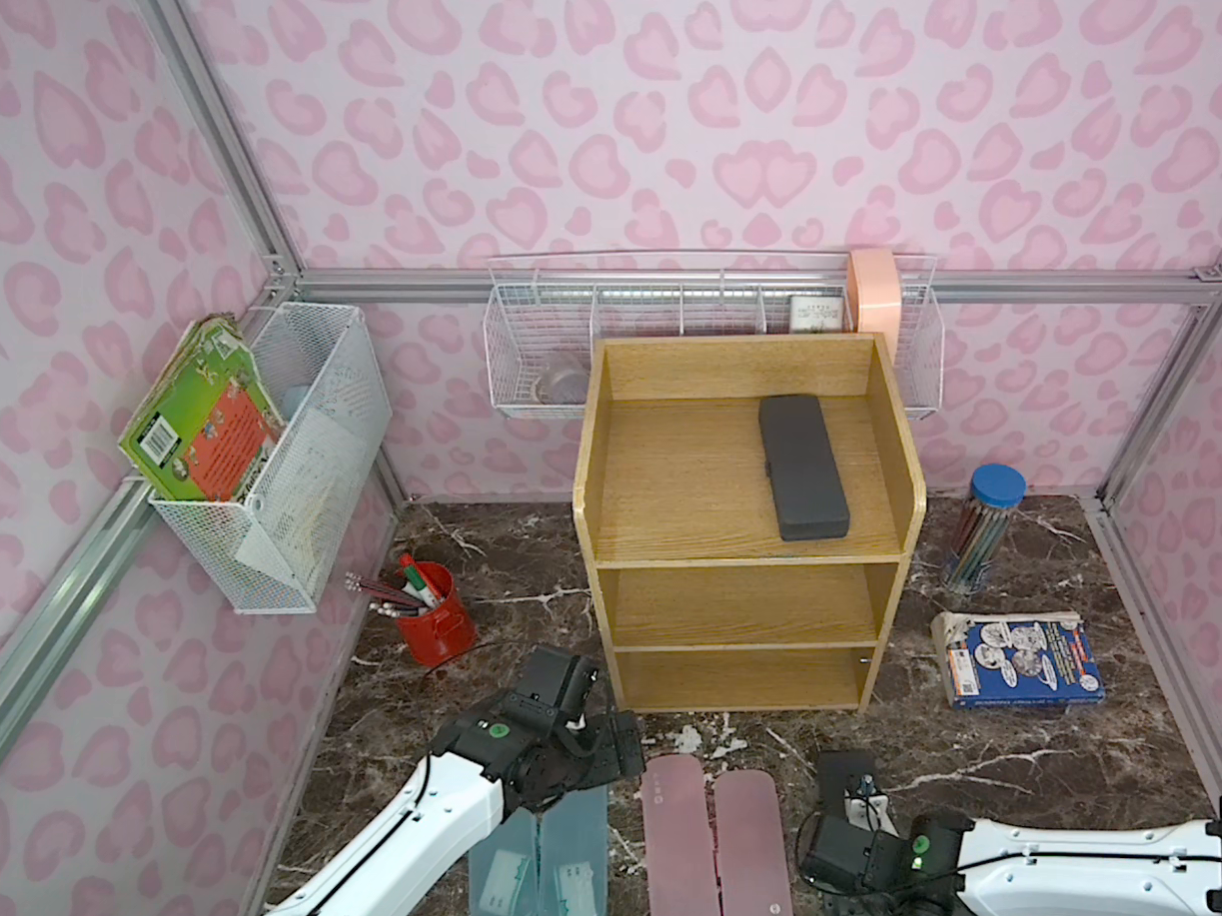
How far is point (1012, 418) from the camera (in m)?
1.166
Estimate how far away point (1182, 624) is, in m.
1.113
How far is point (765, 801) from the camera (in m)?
0.900
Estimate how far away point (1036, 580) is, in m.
1.123
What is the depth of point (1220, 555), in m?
1.026
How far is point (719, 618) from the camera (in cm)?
87.0
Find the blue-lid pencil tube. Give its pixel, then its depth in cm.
(998, 489), 96.4 cm
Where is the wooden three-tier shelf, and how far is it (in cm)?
(708, 609), 88.6 cm
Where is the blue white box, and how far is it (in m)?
(985, 658), 1.001 m
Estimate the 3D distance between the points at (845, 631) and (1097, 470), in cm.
67.8
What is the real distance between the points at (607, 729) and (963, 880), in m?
0.359
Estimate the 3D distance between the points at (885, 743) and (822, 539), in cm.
34.9
